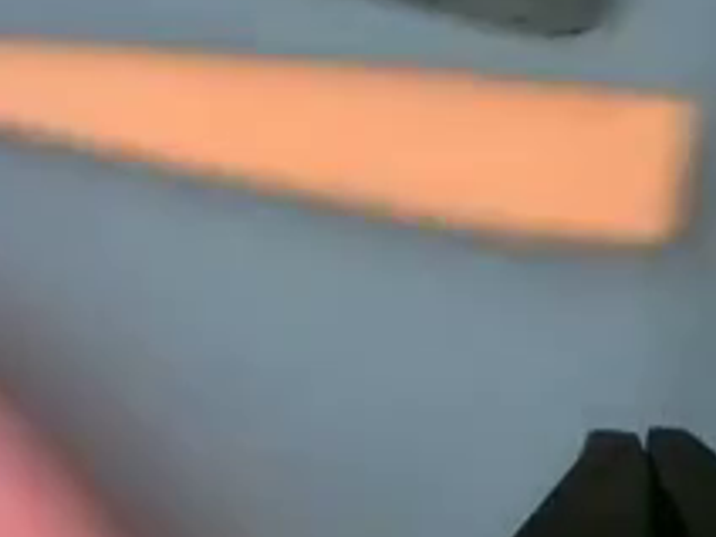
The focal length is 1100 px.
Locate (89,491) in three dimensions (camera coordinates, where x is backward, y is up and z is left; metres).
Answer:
(-0.154, -0.030, 0.035)

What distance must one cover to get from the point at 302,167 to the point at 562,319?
1.52 inches

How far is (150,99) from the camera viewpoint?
0.151 metres

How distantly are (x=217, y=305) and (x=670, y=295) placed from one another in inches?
2.38

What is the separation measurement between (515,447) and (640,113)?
4.5 cm

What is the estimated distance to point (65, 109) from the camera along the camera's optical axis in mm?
155

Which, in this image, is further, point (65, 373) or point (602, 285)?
point (65, 373)

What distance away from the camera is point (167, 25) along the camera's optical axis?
0.514ft

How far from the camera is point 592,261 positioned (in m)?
0.135

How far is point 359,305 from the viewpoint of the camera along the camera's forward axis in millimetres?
145

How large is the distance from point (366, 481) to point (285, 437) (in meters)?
0.012

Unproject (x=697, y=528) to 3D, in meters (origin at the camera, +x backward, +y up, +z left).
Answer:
(-0.079, -0.020, -0.025)

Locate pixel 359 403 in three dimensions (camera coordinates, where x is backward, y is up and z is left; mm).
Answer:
(-144, -18, -1)

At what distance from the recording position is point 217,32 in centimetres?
15.5

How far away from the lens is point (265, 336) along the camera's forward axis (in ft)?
0.490

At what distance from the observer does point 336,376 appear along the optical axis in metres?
0.146

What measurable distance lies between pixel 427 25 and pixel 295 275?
1.47 inches

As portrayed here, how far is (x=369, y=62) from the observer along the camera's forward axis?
0.147 meters
